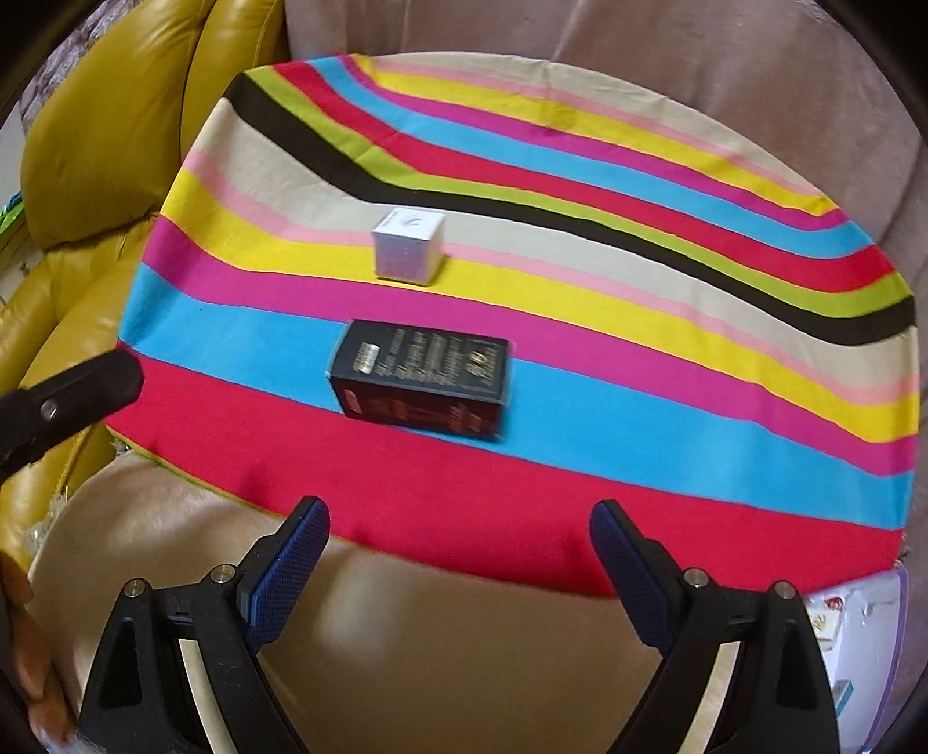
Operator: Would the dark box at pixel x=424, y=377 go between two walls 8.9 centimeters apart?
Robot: Yep
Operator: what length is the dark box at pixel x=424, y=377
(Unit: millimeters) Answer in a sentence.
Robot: Measured end to end, the dark box at pixel x=424, y=377 is approximately 81 millimeters.
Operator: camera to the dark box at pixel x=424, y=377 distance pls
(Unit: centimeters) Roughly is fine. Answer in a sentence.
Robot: The distance from the camera to the dark box at pixel x=424, y=377 is 15 centimeters.
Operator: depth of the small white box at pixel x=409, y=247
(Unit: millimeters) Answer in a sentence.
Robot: The camera is separated from the small white box at pixel x=409, y=247 by 217 millimeters.
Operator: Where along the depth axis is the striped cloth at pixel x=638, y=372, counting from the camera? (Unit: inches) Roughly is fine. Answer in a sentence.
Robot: In this image, the depth of the striped cloth at pixel x=638, y=372 is roughly 8 inches.
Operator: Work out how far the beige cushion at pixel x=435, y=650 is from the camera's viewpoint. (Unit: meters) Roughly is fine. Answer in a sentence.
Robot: In this image, the depth of the beige cushion at pixel x=435, y=650 is roughly 0.13 meters.
